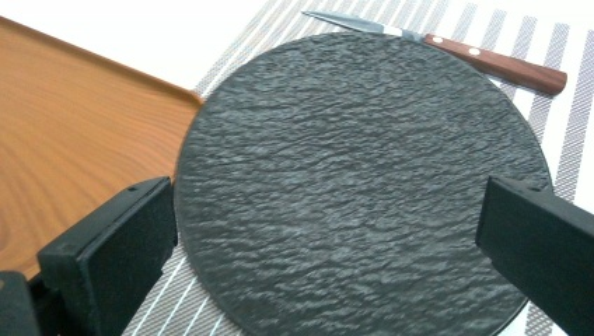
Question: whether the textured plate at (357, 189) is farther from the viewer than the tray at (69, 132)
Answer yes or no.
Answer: No

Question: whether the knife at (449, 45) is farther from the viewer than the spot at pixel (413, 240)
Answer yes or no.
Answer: Yes

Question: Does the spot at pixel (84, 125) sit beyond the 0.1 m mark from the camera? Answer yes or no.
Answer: Yes

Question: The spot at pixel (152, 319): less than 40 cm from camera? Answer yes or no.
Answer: Yes

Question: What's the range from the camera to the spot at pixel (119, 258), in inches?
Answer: 2.5 in

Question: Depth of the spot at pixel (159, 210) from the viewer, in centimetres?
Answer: 8.1 cm

